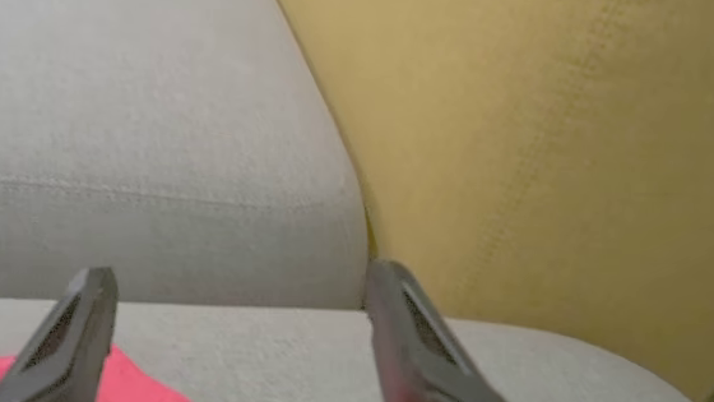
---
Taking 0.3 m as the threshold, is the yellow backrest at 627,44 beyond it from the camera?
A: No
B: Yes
B
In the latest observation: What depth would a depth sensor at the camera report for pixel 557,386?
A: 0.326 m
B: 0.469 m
A
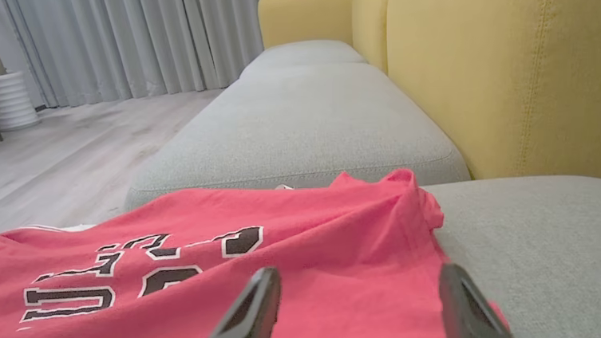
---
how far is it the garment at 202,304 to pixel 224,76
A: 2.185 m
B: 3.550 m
B
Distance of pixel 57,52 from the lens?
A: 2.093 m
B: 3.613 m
B
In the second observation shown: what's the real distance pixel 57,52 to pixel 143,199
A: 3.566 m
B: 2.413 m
A
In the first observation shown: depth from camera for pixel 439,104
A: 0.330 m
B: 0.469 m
B
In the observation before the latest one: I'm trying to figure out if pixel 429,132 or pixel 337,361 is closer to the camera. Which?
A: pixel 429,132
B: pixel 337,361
B
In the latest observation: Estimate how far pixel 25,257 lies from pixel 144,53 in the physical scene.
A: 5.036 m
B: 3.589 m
B
